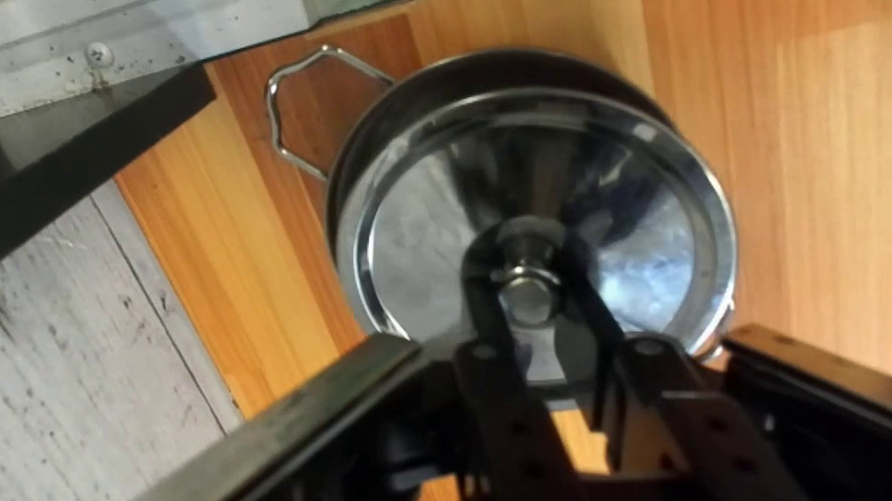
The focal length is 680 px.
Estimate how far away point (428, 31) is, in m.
0.186
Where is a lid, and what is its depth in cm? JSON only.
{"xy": [549, 160], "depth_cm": 16.0}
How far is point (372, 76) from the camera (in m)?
0.194
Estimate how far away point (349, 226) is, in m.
0.171
